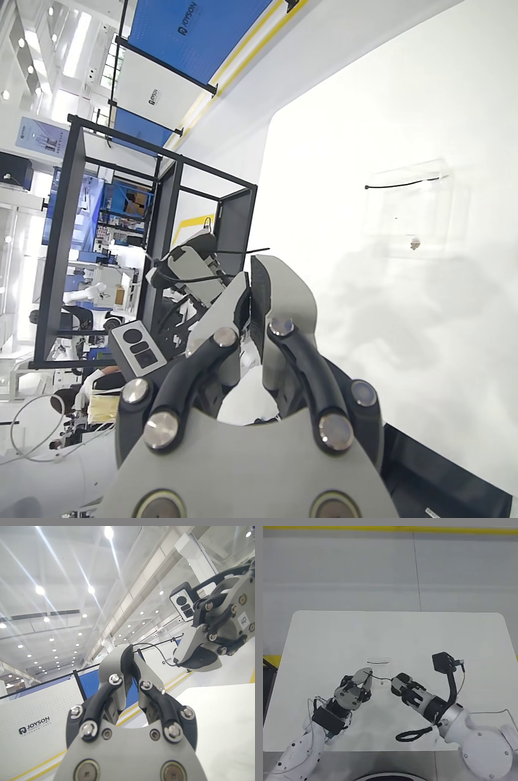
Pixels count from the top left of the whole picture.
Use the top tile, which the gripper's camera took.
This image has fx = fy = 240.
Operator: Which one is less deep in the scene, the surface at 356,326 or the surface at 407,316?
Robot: surface at 407,316
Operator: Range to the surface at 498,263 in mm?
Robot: 244
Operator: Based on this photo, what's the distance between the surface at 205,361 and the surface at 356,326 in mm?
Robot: 344
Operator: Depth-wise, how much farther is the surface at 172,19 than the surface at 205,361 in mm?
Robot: 1981
